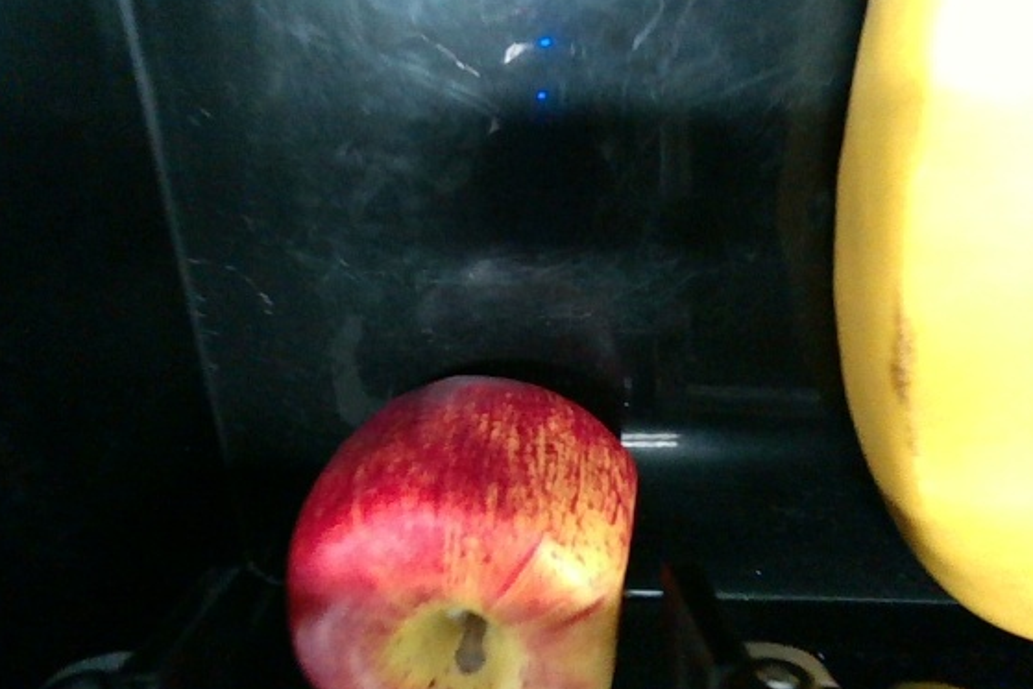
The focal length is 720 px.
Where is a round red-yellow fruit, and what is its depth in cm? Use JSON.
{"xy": [457, 560], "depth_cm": 12.2}
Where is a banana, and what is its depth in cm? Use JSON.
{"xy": [963, 174], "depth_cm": 11.7}
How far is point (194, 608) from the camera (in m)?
0.130
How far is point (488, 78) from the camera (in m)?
0.149
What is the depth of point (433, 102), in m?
0.152
